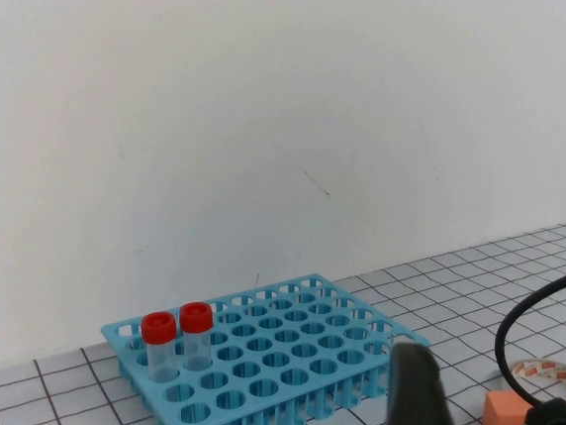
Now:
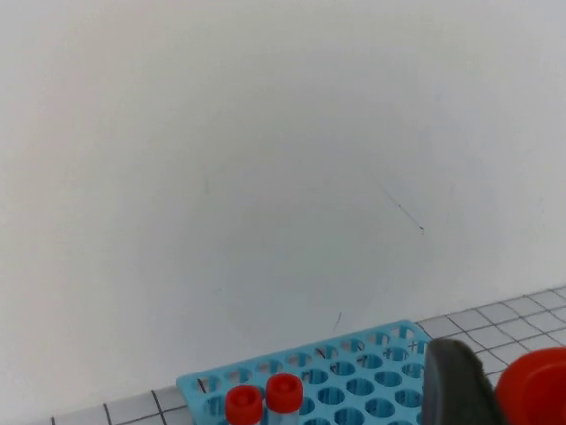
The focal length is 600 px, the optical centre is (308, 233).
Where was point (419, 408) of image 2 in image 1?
[321, 334]
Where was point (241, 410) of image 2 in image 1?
[156, 329]
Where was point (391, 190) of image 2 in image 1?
[296, 157]
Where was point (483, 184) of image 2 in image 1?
[380, 153]
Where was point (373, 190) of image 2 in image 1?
[279, 156]
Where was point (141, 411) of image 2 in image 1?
[69, 363]
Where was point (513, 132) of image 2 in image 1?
[402, 105]
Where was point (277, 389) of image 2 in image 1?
[189, 313]
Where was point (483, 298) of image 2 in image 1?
[390, 260]
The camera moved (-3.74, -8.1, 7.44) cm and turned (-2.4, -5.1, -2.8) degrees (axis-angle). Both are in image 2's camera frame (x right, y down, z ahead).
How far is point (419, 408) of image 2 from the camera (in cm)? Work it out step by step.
Same point in image 1: (321, 334)
Lens distortion: small
Without the rotation = (321, 334) rotated by (2.4, 5.1, 2.8) degrees = (370, 311)
Parallax in y = 311 - 408 = -97 px
Pixels from centre = 311 - 233 = 78 px
Depth = (focal length * move down - pixels from centre * move ahead) / parallax = (600 * (-8.1) - 78 * 7.44) / (-97) = (-4860 - 580.32) / (-97) = -5440.32 / (-97) = 56.1 cm
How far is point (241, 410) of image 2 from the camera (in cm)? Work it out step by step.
Same point in image 1: (156, 329)
Lens distortion: small
Without the rotation = (156, 329) rotated by (2.4, 5.1, 2.8) degrees = (209, 296)
Parallax in y = 296 - 410 = -114 px
Pixels from centre = 296 - 233 = 63 px
Depth = (focal length * move down - pixels from centre * move ahead) / parallax = (600 * (-8.1) - 63 * 7.44) / (-114) = (-4860 - 468.72) / (-114) = -5328.72 / (-114) = 46.7 cm
